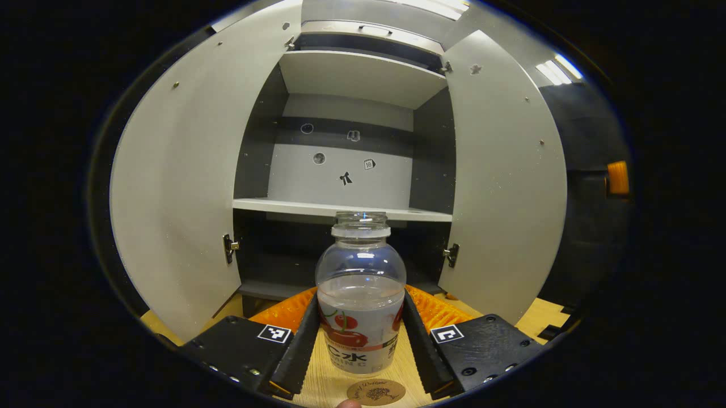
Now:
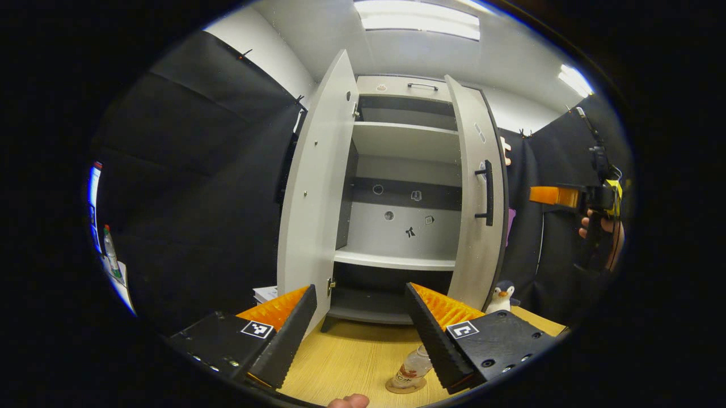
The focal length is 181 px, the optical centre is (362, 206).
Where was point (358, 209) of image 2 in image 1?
[281, 151]
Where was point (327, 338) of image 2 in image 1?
hidden
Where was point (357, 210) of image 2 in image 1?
[280, 152]
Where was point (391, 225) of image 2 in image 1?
[322, 169]
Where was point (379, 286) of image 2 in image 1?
[312, 250]
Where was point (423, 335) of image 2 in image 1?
on the gripper
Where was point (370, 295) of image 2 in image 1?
[300, 262]
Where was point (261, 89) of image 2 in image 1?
out of view
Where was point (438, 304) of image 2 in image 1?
on the gripper
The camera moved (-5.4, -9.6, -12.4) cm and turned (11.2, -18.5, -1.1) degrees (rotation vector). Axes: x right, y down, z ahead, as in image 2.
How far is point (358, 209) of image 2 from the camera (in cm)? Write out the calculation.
In image 1: (281, 151)
Lens distortion: too large to triangulate
Estimated depth ~ 68.9 cm
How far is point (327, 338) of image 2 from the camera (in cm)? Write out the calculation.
In image 1: hidden, so can't triangulate
Estimated depth ~ 39.8 cm
